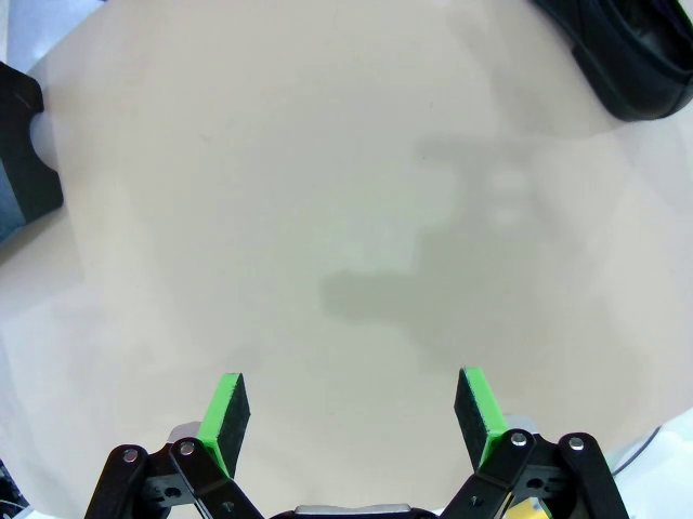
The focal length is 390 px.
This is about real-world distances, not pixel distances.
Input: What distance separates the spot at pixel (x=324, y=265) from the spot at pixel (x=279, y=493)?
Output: Approximately 234 mm.
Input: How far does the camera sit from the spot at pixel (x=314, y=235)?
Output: Approximately 294 mm.
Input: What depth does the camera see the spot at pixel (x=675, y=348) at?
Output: Approximately 259 mm.
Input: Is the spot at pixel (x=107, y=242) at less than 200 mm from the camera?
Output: No.
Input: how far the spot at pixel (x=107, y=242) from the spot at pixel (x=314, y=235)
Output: Approximately 206 mm.
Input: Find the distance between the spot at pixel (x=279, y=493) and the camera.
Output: Approximately 339 mm.
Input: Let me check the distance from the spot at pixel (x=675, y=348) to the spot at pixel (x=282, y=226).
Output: Approximately 364 mm.
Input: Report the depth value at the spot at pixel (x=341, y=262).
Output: Approximately 294 mm.
